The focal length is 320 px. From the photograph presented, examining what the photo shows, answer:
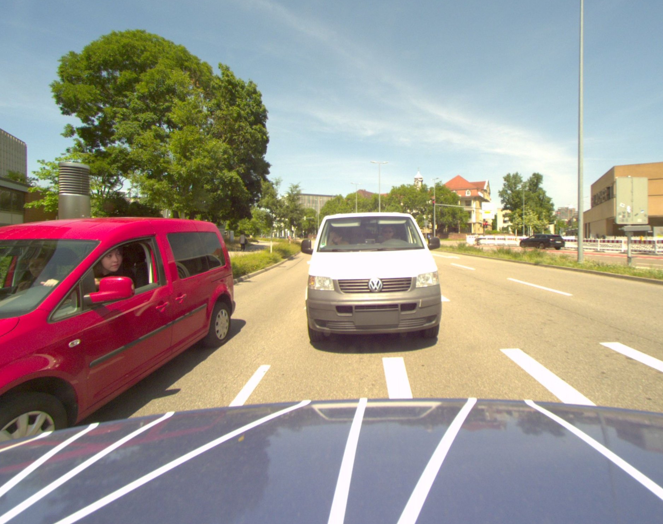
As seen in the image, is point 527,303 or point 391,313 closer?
point 391,313

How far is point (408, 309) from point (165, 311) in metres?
2.67

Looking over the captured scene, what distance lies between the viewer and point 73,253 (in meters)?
3.01

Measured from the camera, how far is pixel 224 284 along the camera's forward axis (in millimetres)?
5180

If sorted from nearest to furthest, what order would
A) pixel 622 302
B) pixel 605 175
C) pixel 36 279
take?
pixel 36 279 < pixel 622 302 < pixel 605 175

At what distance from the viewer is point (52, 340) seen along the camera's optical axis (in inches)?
97.9

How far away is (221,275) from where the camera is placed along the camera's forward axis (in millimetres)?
5078

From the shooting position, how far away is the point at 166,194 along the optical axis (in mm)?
9033

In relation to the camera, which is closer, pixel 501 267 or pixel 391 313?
pixel 391 313

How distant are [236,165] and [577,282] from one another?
2861 cm

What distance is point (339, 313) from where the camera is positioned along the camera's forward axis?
3.89 m

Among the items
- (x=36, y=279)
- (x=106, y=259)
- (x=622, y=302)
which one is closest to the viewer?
(x=106, y=259)

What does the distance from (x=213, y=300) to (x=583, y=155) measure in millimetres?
14715

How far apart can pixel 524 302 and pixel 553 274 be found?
18.8ft

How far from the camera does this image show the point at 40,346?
2.39 meters

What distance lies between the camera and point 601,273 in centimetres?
994

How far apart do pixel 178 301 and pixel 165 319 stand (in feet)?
0.95

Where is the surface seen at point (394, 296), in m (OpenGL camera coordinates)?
(0.78, -0.41, -3.94)

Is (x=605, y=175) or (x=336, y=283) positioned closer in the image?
(x=336, y=283)

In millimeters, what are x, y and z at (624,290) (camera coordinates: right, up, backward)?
(7887, -780, -7975)

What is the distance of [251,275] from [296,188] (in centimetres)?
2024

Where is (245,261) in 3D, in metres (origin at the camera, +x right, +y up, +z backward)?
(-3.71, 0.08, -14.69)

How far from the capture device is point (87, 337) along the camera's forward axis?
274 centimetres
